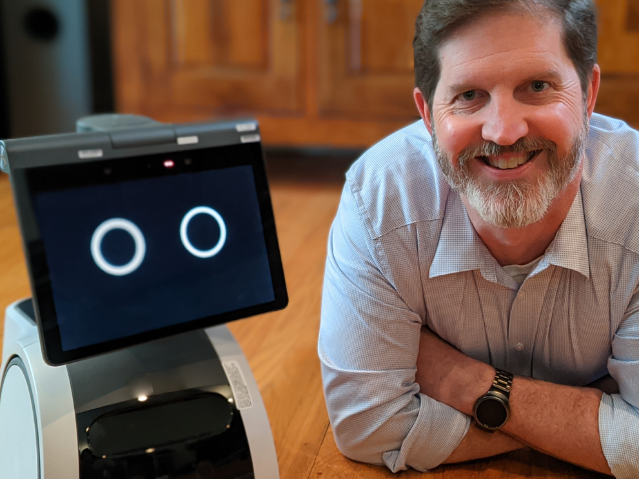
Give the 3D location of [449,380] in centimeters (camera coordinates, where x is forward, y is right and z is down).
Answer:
(105, 18, 19)

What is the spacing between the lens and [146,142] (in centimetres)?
83

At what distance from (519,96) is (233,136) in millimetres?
353

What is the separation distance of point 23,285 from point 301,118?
1062mm

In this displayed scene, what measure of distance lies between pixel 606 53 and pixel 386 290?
4.90 ft

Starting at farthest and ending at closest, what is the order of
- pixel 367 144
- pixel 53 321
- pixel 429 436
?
pixel 367 144
pixel 429 436
pixel 53 321

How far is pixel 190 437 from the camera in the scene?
0.87 m

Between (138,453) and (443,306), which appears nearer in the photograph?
(138,453)

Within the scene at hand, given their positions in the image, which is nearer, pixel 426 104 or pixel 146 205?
pixel 146 205

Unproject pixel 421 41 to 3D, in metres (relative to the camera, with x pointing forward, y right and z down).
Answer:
(1.01, 0.13, -0.26)

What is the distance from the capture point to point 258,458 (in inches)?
35.0

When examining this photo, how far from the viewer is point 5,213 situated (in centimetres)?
228

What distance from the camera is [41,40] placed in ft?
8.65

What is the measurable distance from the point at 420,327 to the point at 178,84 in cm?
169

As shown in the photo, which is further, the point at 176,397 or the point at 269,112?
the point at 269,112

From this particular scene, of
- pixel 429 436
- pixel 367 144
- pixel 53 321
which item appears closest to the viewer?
pixel 53 321

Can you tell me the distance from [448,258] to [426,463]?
0.29 metres

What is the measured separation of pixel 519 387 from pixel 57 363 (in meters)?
0.58

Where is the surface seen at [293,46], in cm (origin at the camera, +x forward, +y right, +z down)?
(240, -8, -60)

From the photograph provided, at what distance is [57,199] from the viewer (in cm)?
79

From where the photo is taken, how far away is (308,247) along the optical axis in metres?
2.00

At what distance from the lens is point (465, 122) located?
3.12ft

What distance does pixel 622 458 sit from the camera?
96 centimetres
